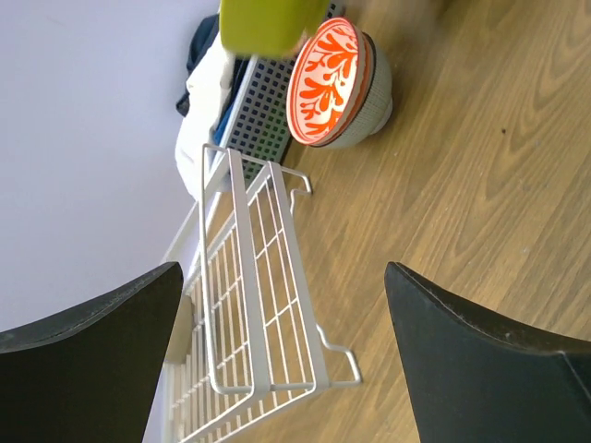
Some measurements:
Prompt: To be placed on the rack seen at (259, 343), does the red-patterned bowl seen at (327, 77) have to go down or up in the frame?
Response: Down.

Prompt: How should the gripper move laterally to back off from the red-patterned bowl seen at (327, 77): to the right or to the left?
Response: Left.

Prompt: From the camera's viewpoint, is the gripper to the left of the rack seen at (259, 343)? (Y/N)
Response: N.

